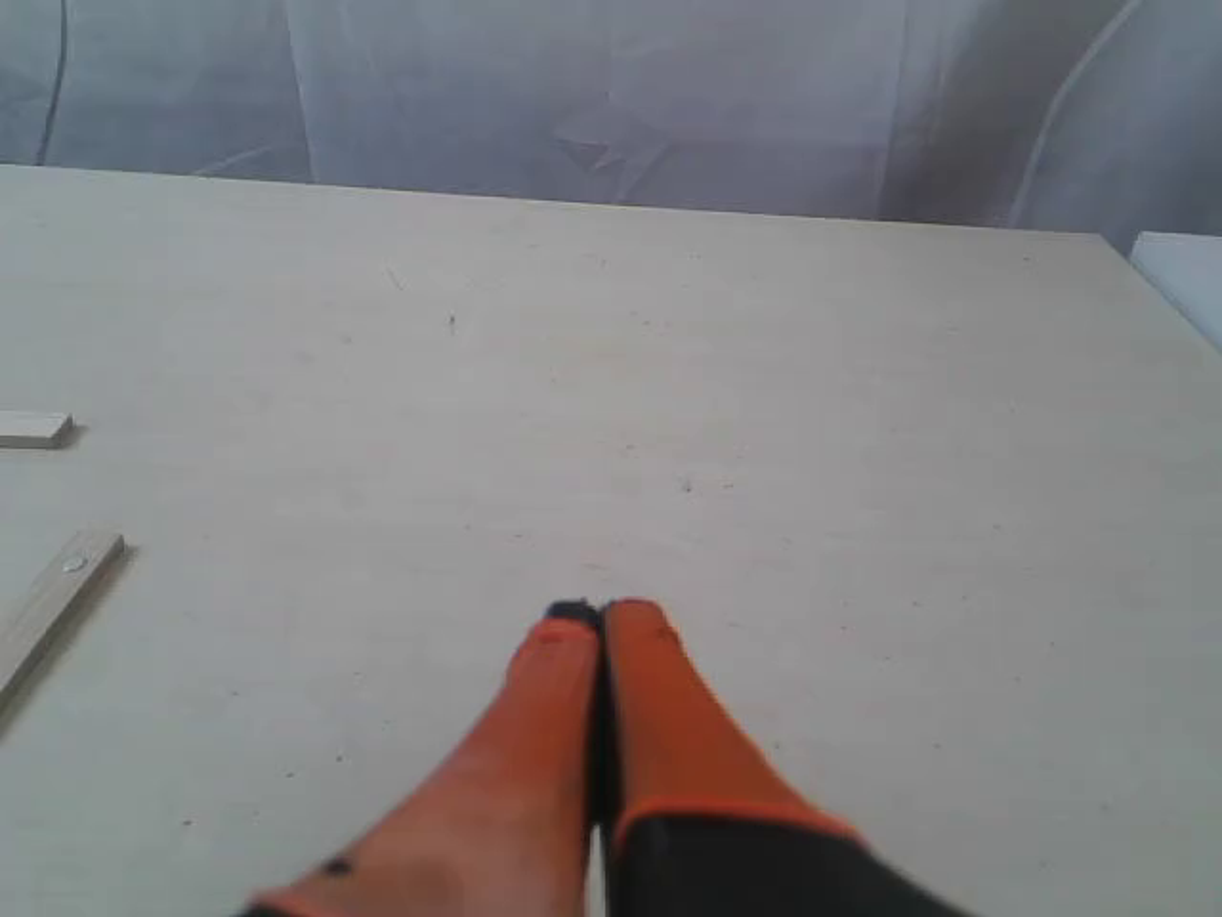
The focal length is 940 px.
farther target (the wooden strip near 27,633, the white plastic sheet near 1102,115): the white plastic sheet
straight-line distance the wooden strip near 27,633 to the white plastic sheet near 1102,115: 30.8 inches
